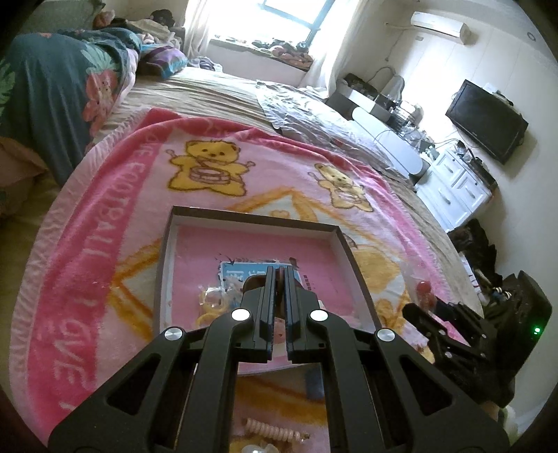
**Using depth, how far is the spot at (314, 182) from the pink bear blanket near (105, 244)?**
Roughly 49.9 centimetres.

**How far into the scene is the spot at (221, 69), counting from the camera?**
Roughly 180.1 centimetres.

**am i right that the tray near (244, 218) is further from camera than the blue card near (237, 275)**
Yes.

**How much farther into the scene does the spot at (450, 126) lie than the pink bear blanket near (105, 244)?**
Roughly 118.6 centimetres.

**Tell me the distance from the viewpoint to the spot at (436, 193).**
Roughly 136.8 centimetres.

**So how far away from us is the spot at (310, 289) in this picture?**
Roughly 32.5 centimetres.

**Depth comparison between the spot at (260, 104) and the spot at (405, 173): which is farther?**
The spot at (405, 173).

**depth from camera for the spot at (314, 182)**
Roughly 56.6 centimetres.

